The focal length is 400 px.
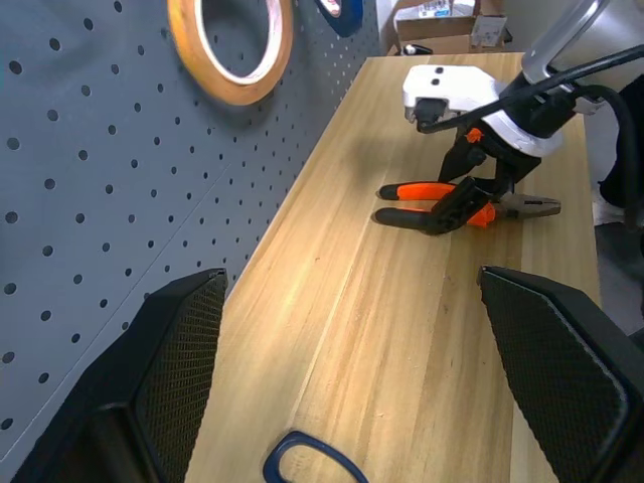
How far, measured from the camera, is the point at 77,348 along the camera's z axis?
0.725 ft

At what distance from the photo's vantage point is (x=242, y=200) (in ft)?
1.15

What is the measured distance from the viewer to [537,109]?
0.874 ft

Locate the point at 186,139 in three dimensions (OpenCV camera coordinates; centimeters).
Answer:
(-9.4, -7.2, 27.5)

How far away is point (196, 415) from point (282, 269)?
0.920 ft

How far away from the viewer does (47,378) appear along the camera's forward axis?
0.679ft

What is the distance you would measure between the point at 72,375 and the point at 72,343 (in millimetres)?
19

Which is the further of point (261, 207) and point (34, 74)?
point (261, 207)

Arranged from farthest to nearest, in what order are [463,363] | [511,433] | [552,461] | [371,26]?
[371,26]
[463,363]
[511,433]
[552,461]

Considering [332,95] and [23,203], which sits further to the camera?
[332,95]

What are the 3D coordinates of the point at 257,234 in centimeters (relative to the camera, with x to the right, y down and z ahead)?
(-6.2, -0.8, 38.1)

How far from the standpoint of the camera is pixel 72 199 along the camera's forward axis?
0.672ft

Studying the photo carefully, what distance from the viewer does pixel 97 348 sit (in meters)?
0.23

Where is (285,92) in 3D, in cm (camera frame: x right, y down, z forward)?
(-3.6, -15.0, 39.2)

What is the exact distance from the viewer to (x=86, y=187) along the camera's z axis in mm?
211

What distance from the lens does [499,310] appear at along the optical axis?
0.10m

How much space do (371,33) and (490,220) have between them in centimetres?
41.8

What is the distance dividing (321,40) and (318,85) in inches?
1.94

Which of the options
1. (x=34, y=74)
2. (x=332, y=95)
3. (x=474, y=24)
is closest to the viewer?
(x=34, y=74)

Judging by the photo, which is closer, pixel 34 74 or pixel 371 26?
pixel 34 74

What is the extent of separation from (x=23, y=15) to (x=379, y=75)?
479 millimetres

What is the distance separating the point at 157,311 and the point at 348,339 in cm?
24.1

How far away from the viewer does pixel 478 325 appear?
0.29 m
